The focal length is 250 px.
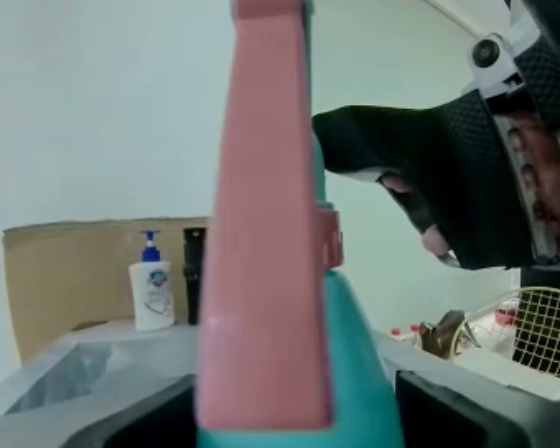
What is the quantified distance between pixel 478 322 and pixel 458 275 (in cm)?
35.6

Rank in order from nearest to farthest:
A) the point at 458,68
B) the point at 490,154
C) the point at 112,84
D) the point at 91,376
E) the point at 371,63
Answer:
1. the point at 490,154
2. the point at 91,376
3. the point at 112,84
4. the point at 371,63
5. the point at 458,68

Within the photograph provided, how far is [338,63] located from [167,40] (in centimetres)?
65.3

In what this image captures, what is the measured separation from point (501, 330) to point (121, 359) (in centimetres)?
161.2

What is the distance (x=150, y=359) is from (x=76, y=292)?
0.263 meters

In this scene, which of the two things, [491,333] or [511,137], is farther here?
[491,333]

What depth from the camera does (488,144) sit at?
93 millimetres

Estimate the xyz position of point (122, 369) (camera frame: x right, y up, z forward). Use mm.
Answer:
(-272, -240, 345)

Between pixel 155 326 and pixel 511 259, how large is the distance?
1.609ft

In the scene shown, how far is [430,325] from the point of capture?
0.862m

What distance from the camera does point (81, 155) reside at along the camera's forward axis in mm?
486

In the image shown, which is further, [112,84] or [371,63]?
[371,63]

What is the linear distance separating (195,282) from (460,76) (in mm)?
1727

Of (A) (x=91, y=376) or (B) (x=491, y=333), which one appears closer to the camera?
(A) (x=91, y=376)

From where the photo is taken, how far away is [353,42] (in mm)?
939

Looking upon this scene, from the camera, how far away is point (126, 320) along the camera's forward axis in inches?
18.52

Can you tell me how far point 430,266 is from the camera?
3.163 feet

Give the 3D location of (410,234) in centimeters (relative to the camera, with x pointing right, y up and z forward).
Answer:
(53.3, -3.6, 93.4)

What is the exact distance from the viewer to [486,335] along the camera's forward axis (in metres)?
0.960

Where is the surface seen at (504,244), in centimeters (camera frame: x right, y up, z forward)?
(11.7, -0.8, 10.1)

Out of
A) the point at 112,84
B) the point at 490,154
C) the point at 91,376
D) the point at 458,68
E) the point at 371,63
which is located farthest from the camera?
the point at 458,68

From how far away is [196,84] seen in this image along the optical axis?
22.63 inches

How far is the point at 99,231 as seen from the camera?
48.8 centimetres
